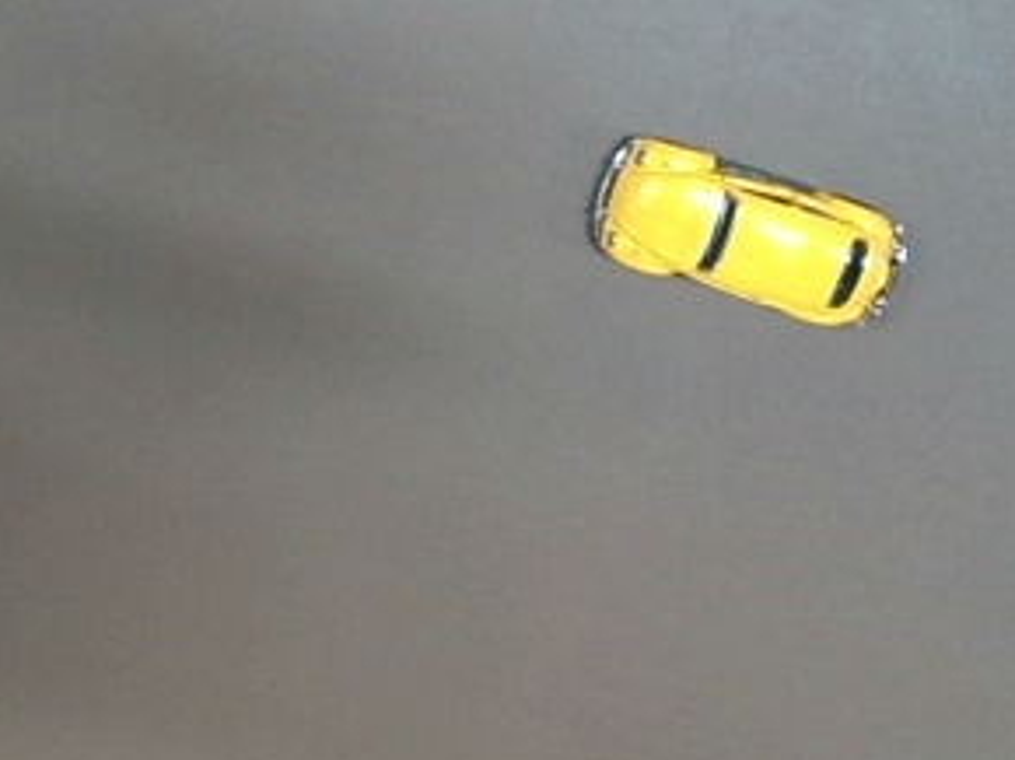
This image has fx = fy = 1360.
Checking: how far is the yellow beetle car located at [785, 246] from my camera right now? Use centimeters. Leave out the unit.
46.7

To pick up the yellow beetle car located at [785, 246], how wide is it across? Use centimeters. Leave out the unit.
4.4

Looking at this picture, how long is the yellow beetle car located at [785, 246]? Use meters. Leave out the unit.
0.112

